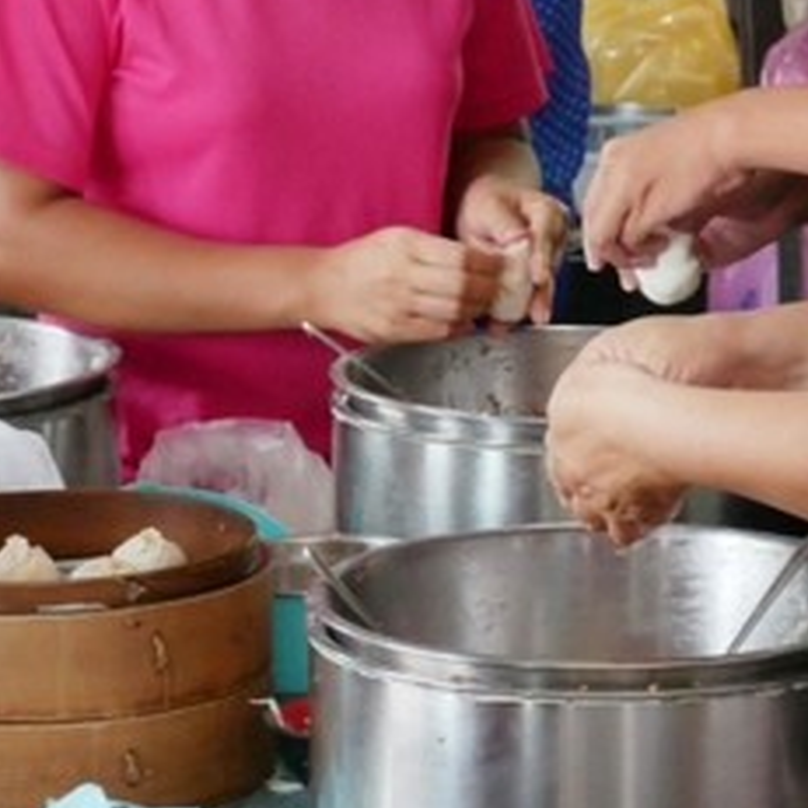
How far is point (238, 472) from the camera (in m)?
2.51
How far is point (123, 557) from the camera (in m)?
2.04
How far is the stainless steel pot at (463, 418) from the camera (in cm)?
214.5
